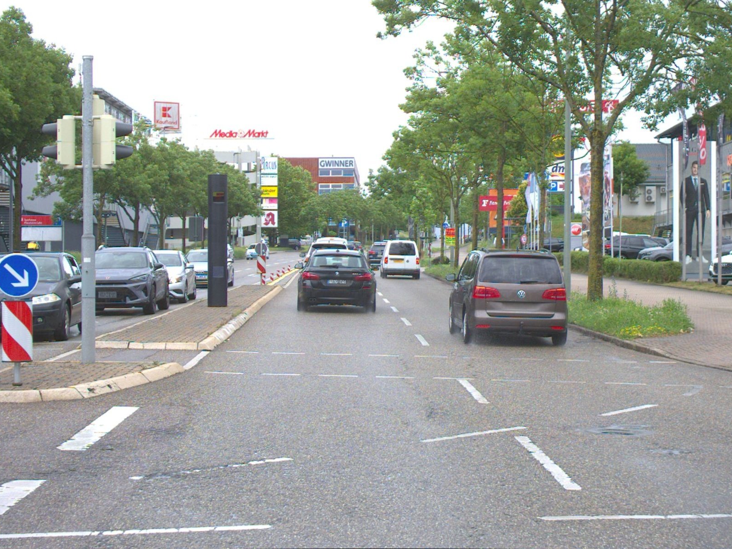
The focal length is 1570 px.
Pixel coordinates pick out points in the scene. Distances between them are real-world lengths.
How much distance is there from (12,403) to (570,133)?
110ft

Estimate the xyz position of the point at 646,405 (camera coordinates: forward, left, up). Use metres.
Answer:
(16.23, -2.91, -1.35)

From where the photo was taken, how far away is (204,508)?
926cm

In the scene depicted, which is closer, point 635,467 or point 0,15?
point 635,467

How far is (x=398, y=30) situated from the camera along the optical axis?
3592cm

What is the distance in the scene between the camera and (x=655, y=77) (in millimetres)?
30903

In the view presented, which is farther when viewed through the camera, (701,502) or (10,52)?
(10,52)

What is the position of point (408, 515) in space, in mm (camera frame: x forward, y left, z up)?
(9087, -247, -1389)

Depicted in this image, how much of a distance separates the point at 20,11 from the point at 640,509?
5278cm

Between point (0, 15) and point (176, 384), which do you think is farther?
point (0, 15)

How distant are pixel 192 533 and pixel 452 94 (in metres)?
47.3

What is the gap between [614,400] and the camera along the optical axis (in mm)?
16732

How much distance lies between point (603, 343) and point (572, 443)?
14594mm

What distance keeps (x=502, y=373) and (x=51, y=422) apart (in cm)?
818

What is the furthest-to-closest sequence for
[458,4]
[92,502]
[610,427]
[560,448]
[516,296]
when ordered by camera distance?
[458,4] > [516,296] > [610,427] > [560,448] > [92,502]

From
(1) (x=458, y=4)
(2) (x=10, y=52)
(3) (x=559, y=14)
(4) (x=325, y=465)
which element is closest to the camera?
(4) (x=325, y=465)

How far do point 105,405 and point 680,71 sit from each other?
780 inches

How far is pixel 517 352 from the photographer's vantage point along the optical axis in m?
24.2

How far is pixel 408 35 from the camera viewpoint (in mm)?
36027

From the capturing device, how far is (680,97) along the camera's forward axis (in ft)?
103

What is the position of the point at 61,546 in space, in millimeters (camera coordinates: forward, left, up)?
(8027, 1560, -1381)

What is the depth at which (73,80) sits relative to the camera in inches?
2695

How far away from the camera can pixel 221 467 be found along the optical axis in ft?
35.8
